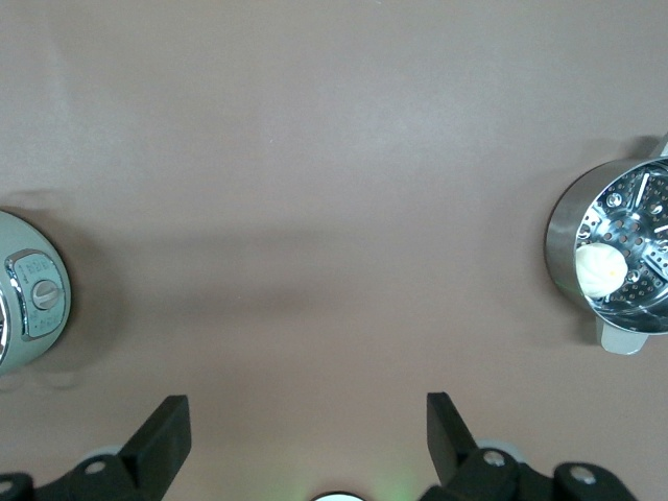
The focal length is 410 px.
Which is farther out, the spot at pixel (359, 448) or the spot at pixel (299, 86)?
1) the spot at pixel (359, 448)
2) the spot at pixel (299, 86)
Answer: 1
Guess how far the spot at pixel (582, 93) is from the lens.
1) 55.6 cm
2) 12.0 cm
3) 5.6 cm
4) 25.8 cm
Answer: 1
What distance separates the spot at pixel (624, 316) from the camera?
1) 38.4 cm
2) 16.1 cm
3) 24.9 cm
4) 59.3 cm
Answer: 4
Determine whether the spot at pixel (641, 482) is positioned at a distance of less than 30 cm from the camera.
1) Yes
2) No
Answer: 2
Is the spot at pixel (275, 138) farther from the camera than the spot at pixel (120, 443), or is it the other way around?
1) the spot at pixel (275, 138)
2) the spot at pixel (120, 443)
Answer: 2
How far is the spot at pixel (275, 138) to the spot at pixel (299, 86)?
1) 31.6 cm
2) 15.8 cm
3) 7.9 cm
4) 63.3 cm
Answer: 3
